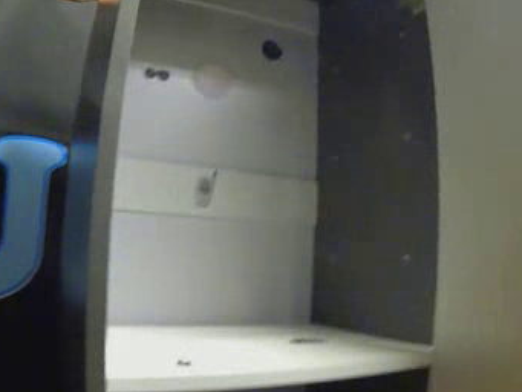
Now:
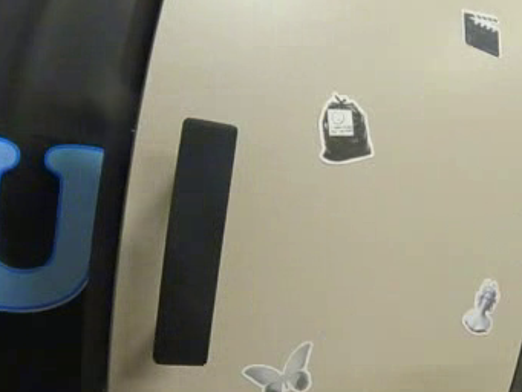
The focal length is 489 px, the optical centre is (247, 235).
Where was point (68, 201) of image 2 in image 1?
[15, 191]
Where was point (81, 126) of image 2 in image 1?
[27, 118]
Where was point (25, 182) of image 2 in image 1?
out of view
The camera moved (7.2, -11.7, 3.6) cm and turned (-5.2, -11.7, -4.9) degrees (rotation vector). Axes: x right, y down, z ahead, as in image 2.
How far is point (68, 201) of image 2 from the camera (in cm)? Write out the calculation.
Same point in image 1: (15, 191)
Lens distortion: too large to triangulate
Depth by eye: about 72.7 cm
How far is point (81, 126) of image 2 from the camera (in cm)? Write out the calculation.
Same point in image 1: (27, 118)
Lens distortion: too large to triangulate
Depth by eye: about 73.1 cm
